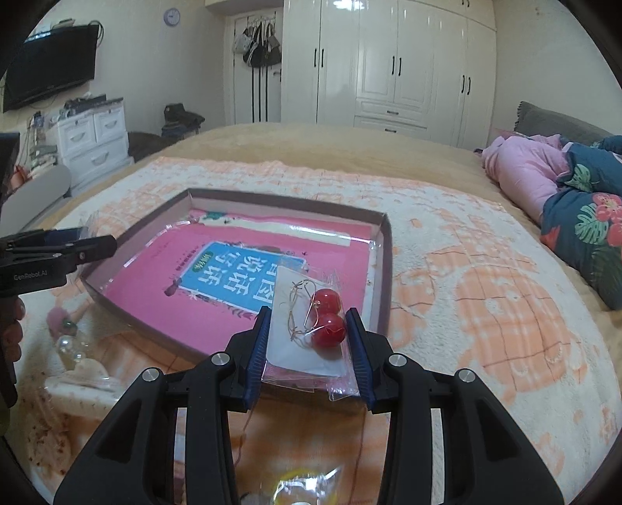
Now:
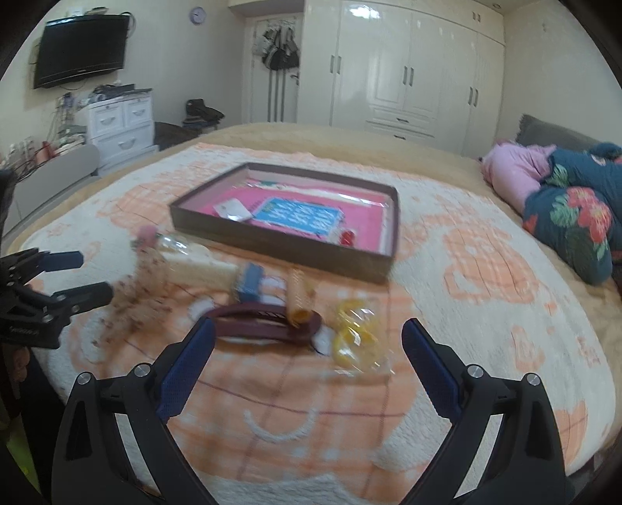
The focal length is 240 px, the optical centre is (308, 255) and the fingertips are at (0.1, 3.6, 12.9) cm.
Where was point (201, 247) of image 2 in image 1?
[94, 360]
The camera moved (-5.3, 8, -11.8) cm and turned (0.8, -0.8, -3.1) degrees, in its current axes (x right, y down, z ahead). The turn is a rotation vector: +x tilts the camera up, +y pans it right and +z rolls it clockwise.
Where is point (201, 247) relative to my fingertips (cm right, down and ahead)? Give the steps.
Same point in image 1: (94, 360)
Lens distortion: too large to triangulate
Depth ≈ 23.2 cm
Right of the camera ≈ -11.2 cm
Down from the camera ≈ -0.8 cm
Offset = (right, down, depth) − fingertips = (-11.2, -0.8, 23.2) − (0.1, 3.6, 12.9) = (-11.3, -4.4, 10.3) cm
Between the fingers? no
